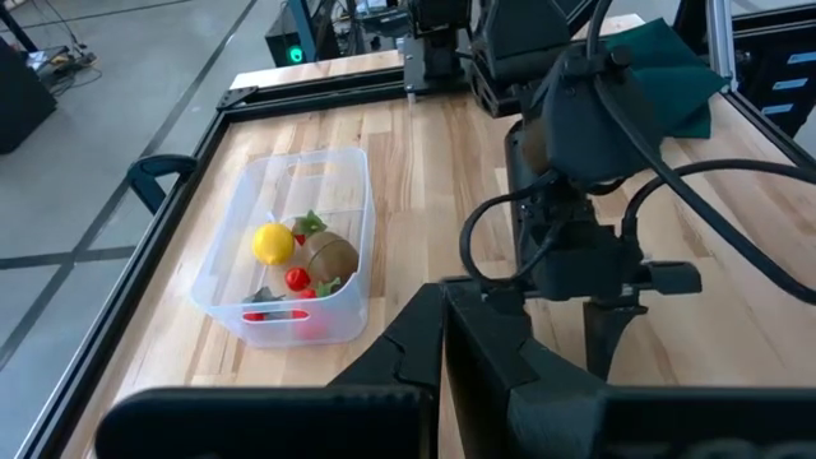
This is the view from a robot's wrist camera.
to get centred horizontally in the frame, the yellow lemon needs to go right.
As the camera sees it, getting the brown fruit located at (329, 253) to the yellow lemon located at (273, 240) takes a move of 61 mm left, 12 mm up and 21 mm forward.
